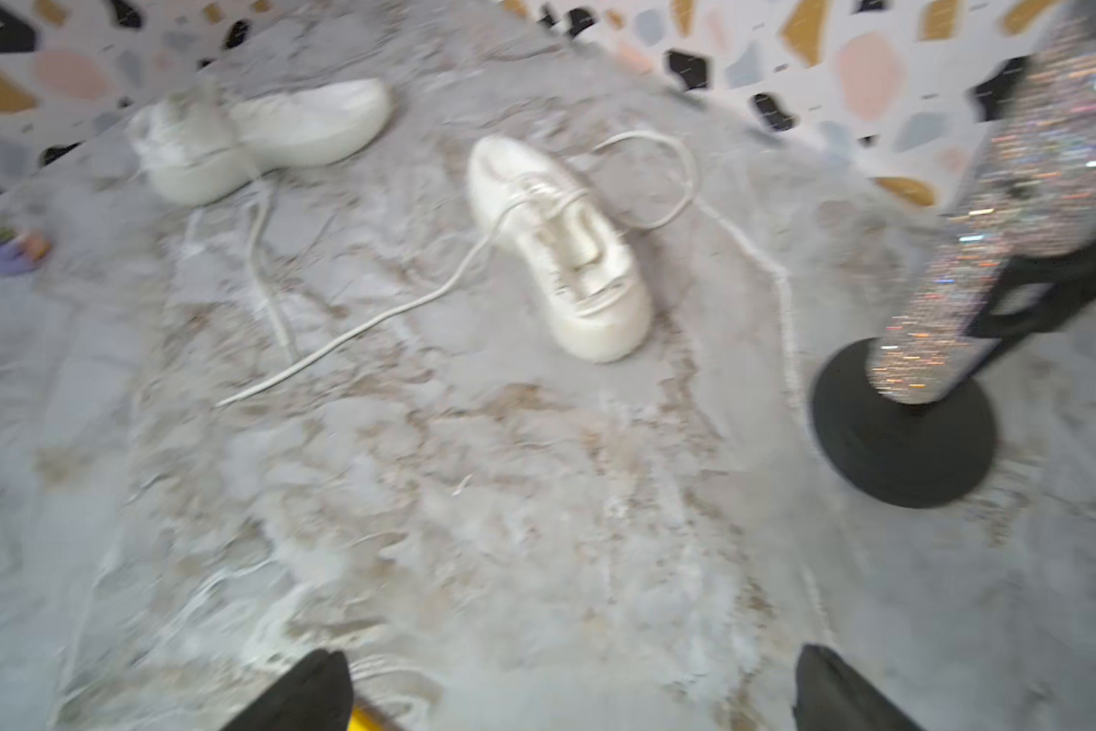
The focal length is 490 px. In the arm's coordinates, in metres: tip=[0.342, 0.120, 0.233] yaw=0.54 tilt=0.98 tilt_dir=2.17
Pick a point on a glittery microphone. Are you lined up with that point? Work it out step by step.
Glittery microphone: pixel (1033, 207)
Where the gripper would land if lowered vertically: (606, 683)
Offset right in the picture ≈ 0.138 m
Offset up in the picture ≈ 0.117 m
Picture right, in the arm's axes = (cos(yaw), sin(yaw)) = (cos(0.54), sin(0.54)) = (0.858, 0.514)
Picture up, in the arm's axes = (-sin(yaw), cos(yaw)) = (-0.514, 0.858)
Move = offset right * picture right + offset up * picture up = 0.138 * (0.858, 0.514) + 0.117 * (-0.514, 0.858) = (0.058, 0.171) m
Goal = tip + move = (0.342, 0.120) + (0.058, 0.171) = (0.400, 0.291) m
Distance to move = sqrt(0.058^2 + 0.171^2) = 0.181 m
Lined up (within 0.02 m)? 0.181 >= 0.02, so no
